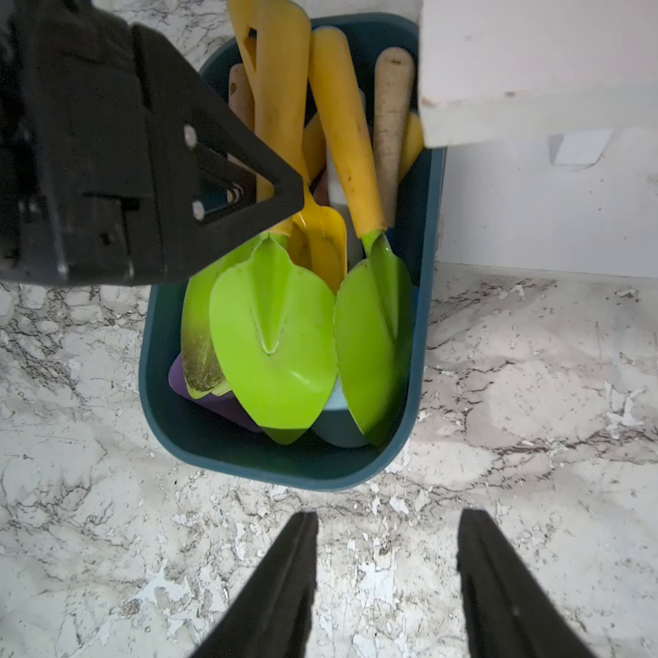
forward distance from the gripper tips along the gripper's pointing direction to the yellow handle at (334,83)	15.3 cm
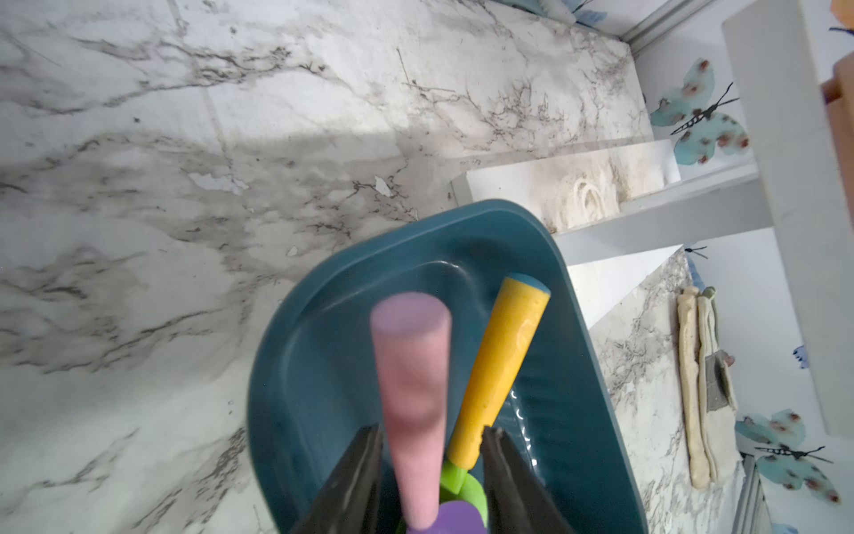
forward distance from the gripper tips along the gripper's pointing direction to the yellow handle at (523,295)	5.6 cm
